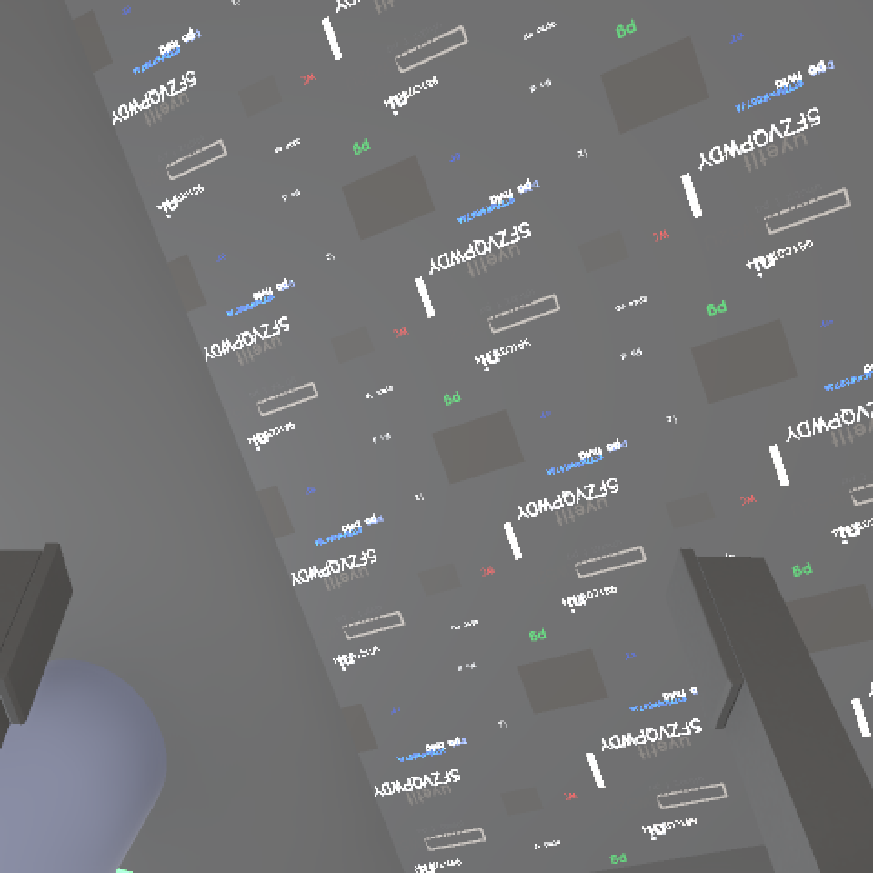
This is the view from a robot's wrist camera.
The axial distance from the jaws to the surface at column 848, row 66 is 3.0 inches.
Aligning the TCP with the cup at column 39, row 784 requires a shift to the left.
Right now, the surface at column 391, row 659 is 3.3 inches from the gripper tips.
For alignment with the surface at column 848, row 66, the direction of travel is right.
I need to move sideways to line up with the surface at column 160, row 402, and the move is 2.0 inches to the left.
